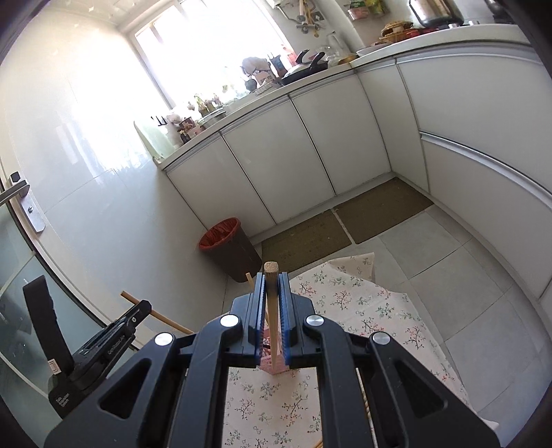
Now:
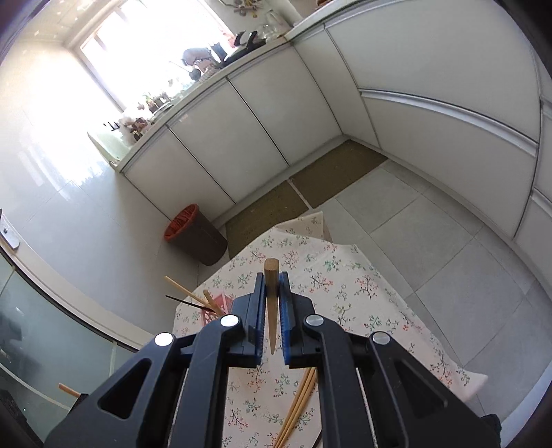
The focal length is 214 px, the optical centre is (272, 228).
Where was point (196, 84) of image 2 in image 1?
[253, 95]
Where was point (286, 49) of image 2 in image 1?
[349, 76]
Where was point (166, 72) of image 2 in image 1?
[220, 77]
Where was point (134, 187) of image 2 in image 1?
[174, 188]
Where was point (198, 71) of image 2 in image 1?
[255, 81]
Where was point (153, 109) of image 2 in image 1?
[203, 112]
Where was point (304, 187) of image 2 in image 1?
[348, 219]
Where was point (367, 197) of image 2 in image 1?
[411, 241]
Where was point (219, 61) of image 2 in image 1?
[277, 76]
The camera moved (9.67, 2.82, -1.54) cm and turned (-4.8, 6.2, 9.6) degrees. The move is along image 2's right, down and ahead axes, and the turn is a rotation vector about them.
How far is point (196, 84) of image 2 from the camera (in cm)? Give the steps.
In image 1: (253, 95)
Lens distortion: too large to triangulate
Depth by eye ≈ 124.7 cm
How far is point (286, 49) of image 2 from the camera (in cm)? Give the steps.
In image 1: (349, 76)
Lens distortion: too large to triangulate
Depth by eye ≈ 82.7 cm
